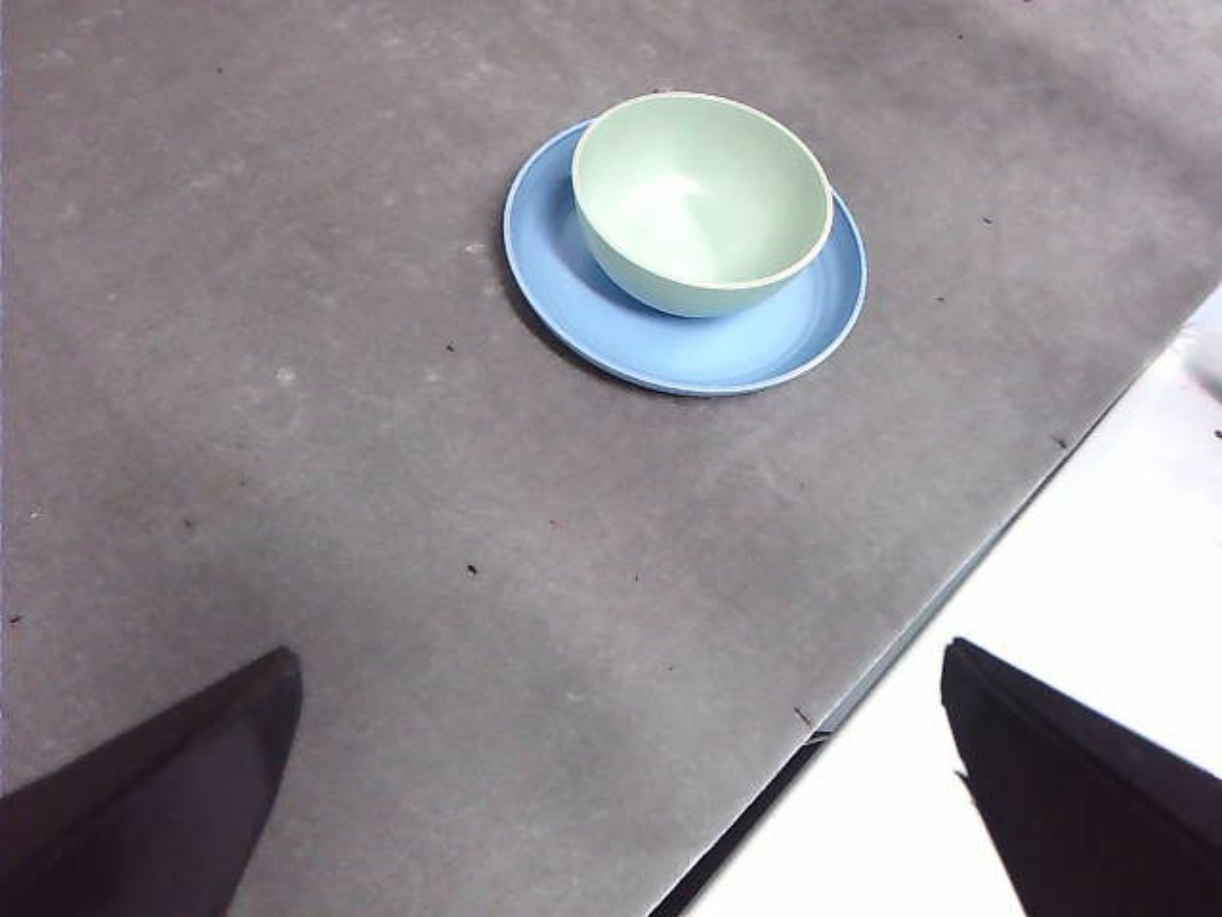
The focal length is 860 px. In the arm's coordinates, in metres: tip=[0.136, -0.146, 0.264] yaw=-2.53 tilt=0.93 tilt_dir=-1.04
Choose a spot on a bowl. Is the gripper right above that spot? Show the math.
Bowl: at (699, 201)
Spot straight below the gripper: (560, 888)
Offset right in the image: about 0.070 m
Offset up in the image: about 0.363 m
Image right, in the arm's axes = (cos(yaw), sin(yaw)) = (cos(-2.53), sin(-2.53)) = (-0.819, -0.574)
Image up, in the arm's axes = (-sin(yaw), cos(yaw)) = (0.574, -0.819)
Move = offset right * image right + offset up * image up = 0.070 * (-0.819, -0.574) + 0.363 * (0.574, -0.819) = (0.151, -0.337) m
Target = tip + move = (0.136, -0.146) + (0.151, -0.337) = (0.287, -0.483) m
Distance to move = sqrt(0.151^2 + (-0.337)^2) = 0.369 m
Lined up (within 0.02 m)? 0.369 >= 0.02, so no
